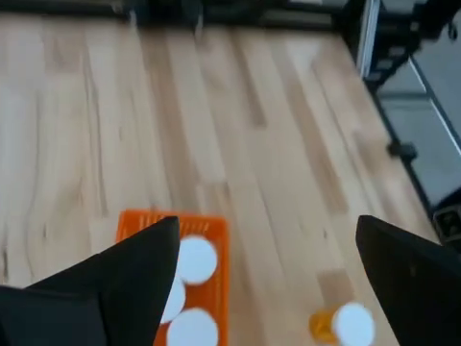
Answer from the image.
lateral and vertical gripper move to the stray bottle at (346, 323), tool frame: right 9.6 centimetres, down 19.7 centimetres
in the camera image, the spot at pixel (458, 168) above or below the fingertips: above
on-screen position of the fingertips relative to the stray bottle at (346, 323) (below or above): above
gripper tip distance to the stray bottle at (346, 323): 26.7 centimetres
